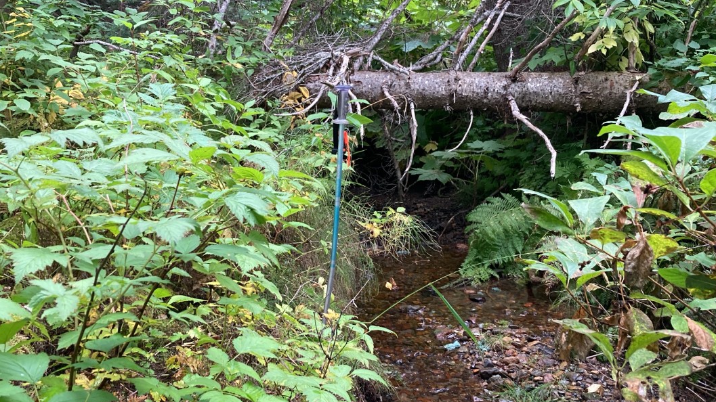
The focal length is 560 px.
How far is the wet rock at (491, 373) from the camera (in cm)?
370.1
